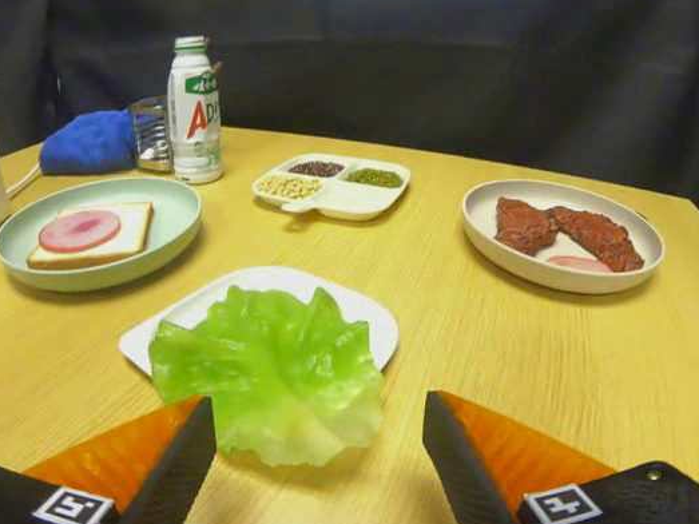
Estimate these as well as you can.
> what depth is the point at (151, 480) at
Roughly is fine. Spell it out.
Nine centimetres.
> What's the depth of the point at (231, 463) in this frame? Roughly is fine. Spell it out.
Eighteen centimetres.
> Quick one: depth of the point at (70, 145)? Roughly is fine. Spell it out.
Fifty-one centimetres.
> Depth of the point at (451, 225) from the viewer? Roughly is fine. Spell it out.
Forty-one centimetres.
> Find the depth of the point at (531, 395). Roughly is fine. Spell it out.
Twenty-two centimetres.
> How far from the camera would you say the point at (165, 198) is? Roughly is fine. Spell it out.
Forty-one centimetres.
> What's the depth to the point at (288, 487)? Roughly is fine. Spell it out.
Seventeen centimetres.
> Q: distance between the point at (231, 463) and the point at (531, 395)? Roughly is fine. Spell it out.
Sixteen centimetres.
